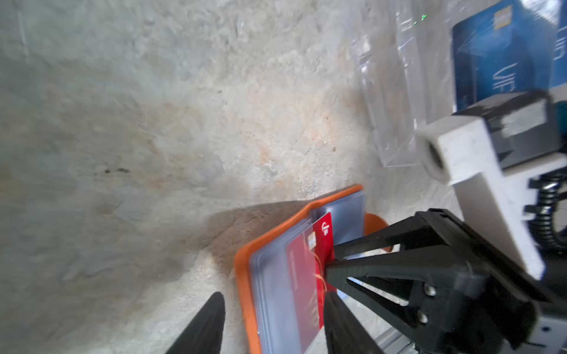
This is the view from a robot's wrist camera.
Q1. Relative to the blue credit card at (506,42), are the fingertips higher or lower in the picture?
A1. Lower.

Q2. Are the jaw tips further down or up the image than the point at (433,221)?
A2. Down.

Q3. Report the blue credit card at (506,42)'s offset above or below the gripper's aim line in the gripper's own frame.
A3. Up: 113 millimetres.

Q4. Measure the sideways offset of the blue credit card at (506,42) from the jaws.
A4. Right: 175 millimetres.

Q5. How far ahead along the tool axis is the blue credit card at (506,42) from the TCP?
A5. Approx. 113 millimetres.

